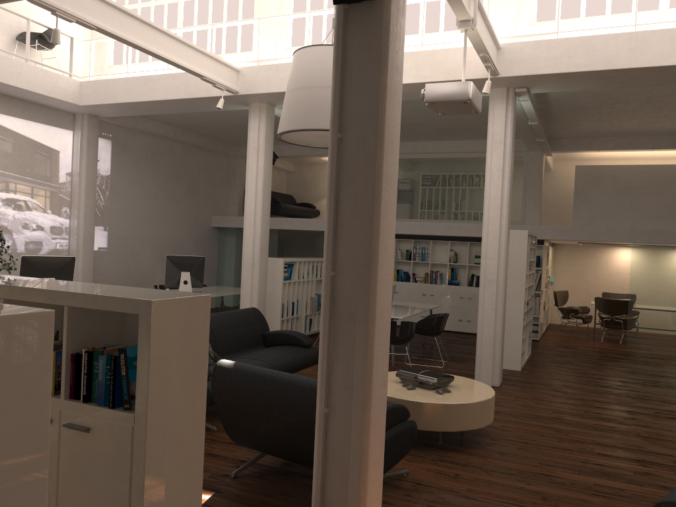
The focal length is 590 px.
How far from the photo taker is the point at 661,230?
13.7 metres

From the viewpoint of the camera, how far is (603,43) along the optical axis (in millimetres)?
8502

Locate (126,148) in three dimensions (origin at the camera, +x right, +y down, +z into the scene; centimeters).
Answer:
(-548, -271, 1517)

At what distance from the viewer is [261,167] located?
1166 cm

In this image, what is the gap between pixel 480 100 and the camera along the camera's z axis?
728cm

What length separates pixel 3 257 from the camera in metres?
12.2

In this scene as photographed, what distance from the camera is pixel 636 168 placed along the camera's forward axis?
15.2 metres

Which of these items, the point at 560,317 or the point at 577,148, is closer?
the point at 577,148

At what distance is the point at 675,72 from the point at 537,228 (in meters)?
6.53

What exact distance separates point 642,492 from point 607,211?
36.5 ft

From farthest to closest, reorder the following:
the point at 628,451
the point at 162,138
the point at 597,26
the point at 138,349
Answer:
the point at 162,138, the point at 597,26, the point at 628,451, the point at 138,349

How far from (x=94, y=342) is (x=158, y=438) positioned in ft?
2.55

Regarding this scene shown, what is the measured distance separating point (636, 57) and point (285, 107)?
507 cm

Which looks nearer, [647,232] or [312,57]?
[312,57]

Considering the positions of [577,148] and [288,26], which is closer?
[288,26]

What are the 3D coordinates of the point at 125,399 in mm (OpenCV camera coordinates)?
(-1195, 823, 3297)

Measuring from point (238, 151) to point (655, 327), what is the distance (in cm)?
1314

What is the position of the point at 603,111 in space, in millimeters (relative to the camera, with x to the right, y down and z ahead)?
(5593, -2994, 12322)

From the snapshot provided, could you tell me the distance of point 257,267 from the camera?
461 inches

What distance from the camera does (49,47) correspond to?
479 inches

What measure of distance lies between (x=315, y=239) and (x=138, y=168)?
27.9 feet

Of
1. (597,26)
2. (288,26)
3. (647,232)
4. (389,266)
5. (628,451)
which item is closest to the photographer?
(389,266)

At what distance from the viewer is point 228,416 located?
5419 mm
